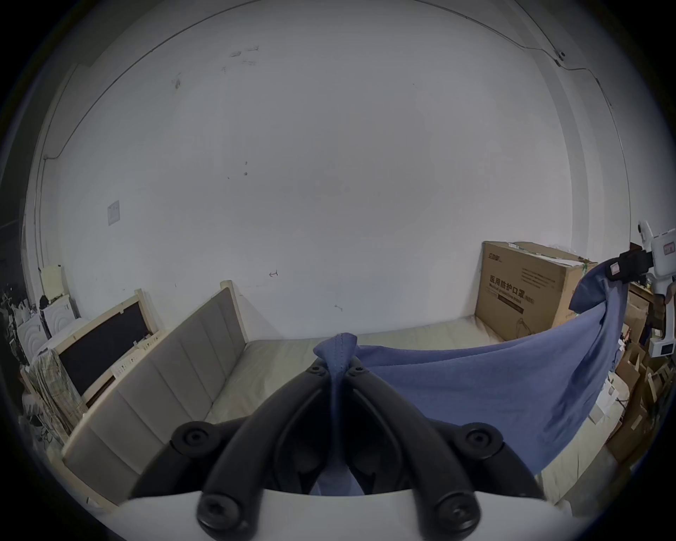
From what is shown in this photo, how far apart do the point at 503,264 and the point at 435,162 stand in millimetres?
677

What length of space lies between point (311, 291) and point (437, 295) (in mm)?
741

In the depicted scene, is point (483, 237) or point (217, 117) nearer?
point (217, 117)

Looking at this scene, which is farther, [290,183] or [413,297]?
[413,297]

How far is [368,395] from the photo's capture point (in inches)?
2.80

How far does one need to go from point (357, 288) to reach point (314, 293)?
0.235 metres

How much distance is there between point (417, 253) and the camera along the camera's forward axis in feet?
3.400

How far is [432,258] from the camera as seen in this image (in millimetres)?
1047

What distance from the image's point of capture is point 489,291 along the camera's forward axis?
100.9cm

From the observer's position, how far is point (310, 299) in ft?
3.540

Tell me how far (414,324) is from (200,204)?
1.445 metres

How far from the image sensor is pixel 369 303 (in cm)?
109.6

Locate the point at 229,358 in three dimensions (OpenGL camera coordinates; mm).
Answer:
(-543, -432, -844)

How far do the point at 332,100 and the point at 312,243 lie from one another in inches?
30.89

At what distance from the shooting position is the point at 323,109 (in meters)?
0.812

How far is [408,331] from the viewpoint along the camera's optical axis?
1.081 meters

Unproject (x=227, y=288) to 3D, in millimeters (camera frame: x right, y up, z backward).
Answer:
(-600, -94, -978)

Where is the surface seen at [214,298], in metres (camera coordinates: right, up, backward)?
(-0.592, -0.129, -0.840)

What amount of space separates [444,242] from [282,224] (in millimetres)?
884

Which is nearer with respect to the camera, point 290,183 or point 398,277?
point 290,183

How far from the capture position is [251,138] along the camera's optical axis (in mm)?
838
